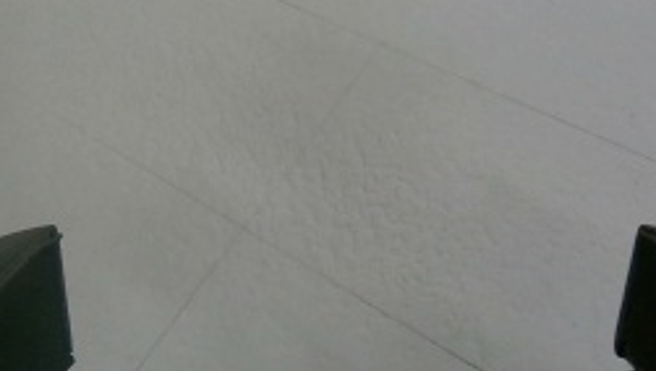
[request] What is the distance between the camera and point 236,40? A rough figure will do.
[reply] 232 millimetres
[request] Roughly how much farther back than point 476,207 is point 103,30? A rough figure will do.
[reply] 45 millimetres
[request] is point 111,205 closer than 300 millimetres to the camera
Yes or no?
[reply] Yes
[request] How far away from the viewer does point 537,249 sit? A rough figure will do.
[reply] 186 millimetres
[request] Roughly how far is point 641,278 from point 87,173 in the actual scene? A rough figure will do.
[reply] 180 millimetres
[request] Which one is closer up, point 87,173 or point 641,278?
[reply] Point 641,278
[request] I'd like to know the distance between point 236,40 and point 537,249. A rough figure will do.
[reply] 139 millimetres
